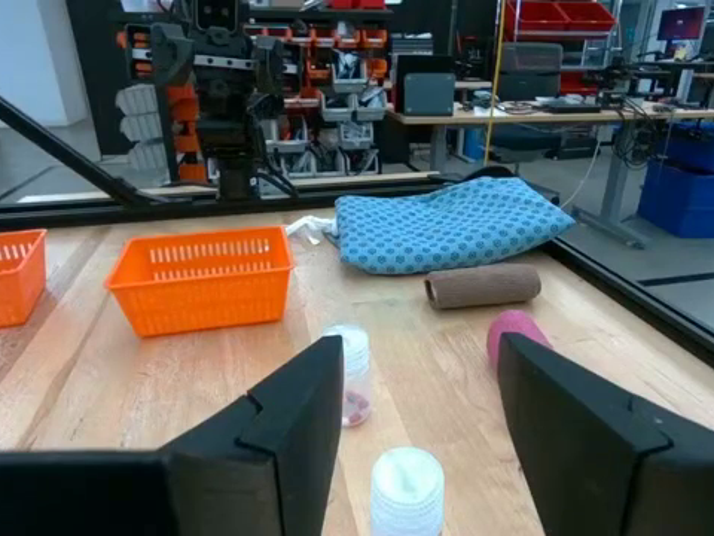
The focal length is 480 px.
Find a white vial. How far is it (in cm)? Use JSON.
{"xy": [356, 371], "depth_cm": 29.8}
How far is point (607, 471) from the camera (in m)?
0.065
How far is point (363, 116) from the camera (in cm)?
221.9
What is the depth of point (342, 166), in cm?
234.3
